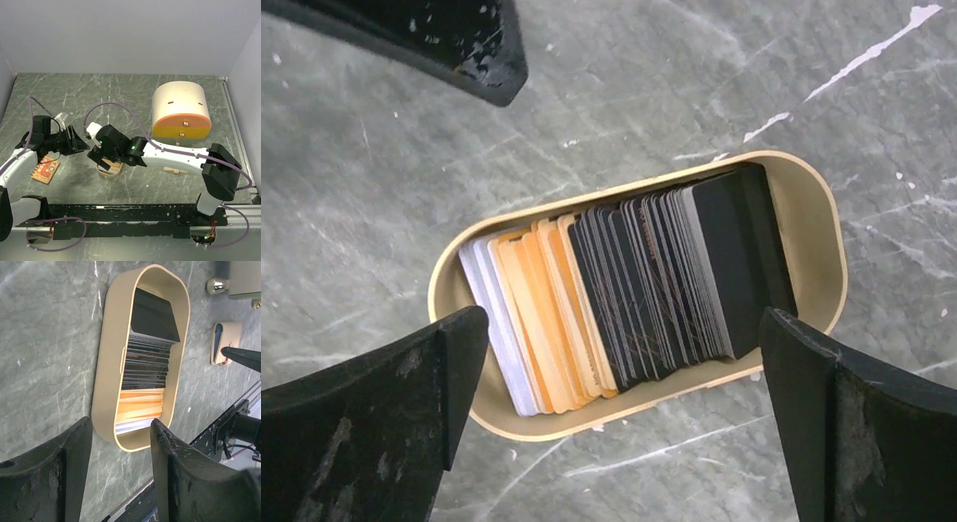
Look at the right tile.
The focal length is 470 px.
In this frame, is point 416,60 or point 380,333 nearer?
point 416,60

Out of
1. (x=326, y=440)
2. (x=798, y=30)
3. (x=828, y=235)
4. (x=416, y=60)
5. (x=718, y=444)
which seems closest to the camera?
(x=326, y=440)

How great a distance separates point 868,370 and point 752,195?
0.499 feet

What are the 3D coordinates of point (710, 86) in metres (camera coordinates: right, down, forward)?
(0.054, -0.092, 0.246)

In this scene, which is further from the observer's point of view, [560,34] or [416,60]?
[560,34]

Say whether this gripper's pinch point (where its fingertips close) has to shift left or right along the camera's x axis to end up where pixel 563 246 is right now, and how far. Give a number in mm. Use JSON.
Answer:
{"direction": "left", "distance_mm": 24}

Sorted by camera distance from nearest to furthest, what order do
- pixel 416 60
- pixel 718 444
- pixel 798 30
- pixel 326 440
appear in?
pixel 326 440
pixel 416 60
pixel 798 30
pixel 718 444

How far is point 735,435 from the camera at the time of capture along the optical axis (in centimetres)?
27.3

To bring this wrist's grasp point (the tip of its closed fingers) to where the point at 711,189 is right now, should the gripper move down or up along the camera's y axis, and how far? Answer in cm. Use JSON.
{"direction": "up", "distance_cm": 5.1}

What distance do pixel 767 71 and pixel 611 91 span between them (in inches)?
3.39

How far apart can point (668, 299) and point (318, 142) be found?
178 millimetres

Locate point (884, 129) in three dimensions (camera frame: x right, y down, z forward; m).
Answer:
(0.160, -0.076, 0.262)

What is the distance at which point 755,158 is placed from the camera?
221 millimetres

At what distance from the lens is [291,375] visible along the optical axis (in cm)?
23.7

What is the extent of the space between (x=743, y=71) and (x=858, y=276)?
0.14m

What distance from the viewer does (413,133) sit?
0.23 m

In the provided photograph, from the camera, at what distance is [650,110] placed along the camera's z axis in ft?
0.80

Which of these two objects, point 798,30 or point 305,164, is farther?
point 798,30

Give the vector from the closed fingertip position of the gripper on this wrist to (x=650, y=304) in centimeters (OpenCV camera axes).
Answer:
(1.6, 0.3, 7.6)

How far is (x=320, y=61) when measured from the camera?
0.727 feet

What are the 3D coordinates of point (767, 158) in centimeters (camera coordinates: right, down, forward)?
(7.6, -4.9, 22.1)

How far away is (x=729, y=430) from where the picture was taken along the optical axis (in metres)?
0.27

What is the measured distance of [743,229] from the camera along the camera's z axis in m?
0.22

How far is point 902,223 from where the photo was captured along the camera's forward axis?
10.66 inches

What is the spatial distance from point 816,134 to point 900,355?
0.15m

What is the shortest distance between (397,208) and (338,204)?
0.087 ft

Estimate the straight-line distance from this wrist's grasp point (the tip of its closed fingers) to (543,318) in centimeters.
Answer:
7.8
